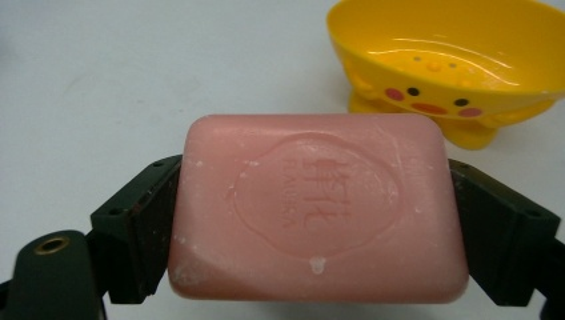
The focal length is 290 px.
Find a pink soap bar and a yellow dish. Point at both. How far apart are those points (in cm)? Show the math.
Pink soap bar: pixel (316, 218), depth ~ 7.3 cm
Yellow dish: pixel (453, 60), depth ~ 16.9 cm
Gap across the image ~ 11.7 cm
Depth gap = 16.9 - 7.3 = 9.6 cm
Straight-line distance = sqrt(gap across the image**2 + depth gap**2) = sqrt(11.7**2 + 9.6**2) = 15.1 cm
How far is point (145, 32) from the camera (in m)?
0.259
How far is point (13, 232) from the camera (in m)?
0.177
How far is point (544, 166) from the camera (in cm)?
16.3
